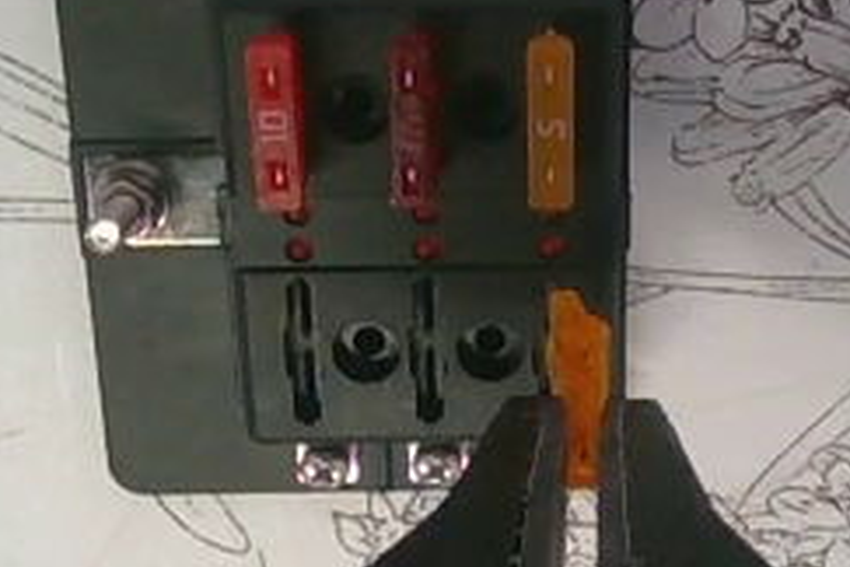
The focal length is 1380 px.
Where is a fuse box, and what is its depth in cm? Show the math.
Location: (348, 68)
Edge pixels: (75, 173), (624, 173)
Apparent size = 624 - 75 = 549 px
Real size ~ 6.9 cm
Distance from the camera = focal length * real size / apparent size = 1380 * 6.9 / 549 = 17.3 cm
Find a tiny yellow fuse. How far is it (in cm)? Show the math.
Location: (550, 75)
Edge pixels: (550, 33), (550, 211)
Apparent size = 211 - 33 = 178 px
Real size ~ 2.0 cm
Distance from the camera = focal length * real size / apparent size = 1380 * 2.0 / 178 = 15.5 cm
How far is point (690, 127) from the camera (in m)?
0.181
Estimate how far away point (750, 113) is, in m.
0.181
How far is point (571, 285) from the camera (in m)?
0.164
